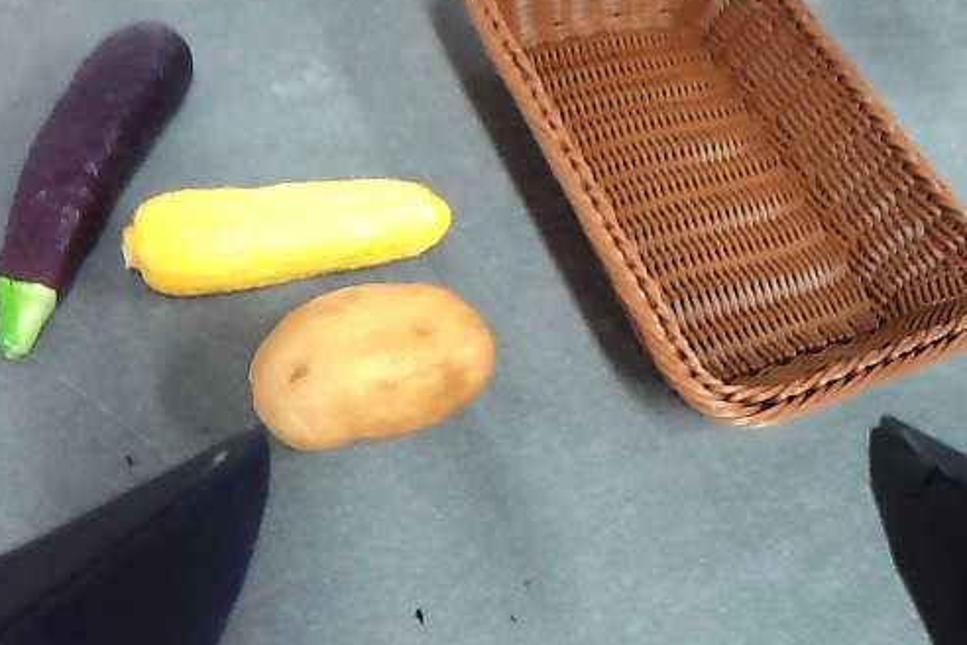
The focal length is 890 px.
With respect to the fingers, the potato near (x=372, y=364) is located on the left.
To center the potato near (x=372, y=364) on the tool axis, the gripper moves 7.3 cm to the left and 7.5 cm down.
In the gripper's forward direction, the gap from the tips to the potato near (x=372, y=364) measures 17.9 cm.
